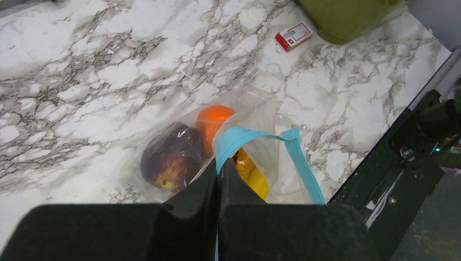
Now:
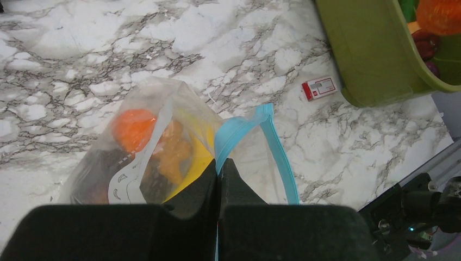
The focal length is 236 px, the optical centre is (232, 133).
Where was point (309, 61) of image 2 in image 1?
[275, 14]
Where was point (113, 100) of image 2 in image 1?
[85, 102]
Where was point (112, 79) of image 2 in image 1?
[78, 82]
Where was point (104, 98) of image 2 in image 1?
[76, 102]
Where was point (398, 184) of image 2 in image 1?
[408, 108]
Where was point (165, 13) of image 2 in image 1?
[115, 7]
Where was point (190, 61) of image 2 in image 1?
[154, 45]
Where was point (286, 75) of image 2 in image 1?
[256, 33]
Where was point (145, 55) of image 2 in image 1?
[107, 51]
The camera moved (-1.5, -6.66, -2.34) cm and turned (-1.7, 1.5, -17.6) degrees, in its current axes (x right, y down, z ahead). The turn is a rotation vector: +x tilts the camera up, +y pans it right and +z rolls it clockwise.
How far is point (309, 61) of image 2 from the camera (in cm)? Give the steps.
Same point in image 1: (275, 14)
Lens distortion: small
Without the rotation = (275, 14) rotated by (1.7, -1.5, 17.6) degrees = (305, 24)
Disparity in y = 24 - 61 = -37 px
Pixels from centre = 24 - 133 = -109 px
Depth = (focal length * move down - pixels from centre * move ahead) / disparity = (236 * (-6.66) - (-109) * (-2.34)) / (-37) = (-1571.76 - 255.06) / (-37) = -1826.82 / (-37) = 49.4 cm
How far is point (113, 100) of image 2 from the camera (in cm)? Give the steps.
Same point in image 1: (85, 102)
Lens distortion: small
Without the rotation = (85, 102) rotated by (1.7, -1.5, 17.6) degrees = (93, 49)
Disparity in y = 49 - 100 = -51 px
Pixels from centre = 49 - 133 = -84 px
Depth = (focal length * move down - pixels from centre * move ahead) / disparity = (236 * (-6.66) - (-84) * (-2.34)) / (-51) = (-1571.76 - 196.56) / (-51) = -1768.32 / (-51) = 34.7 cm
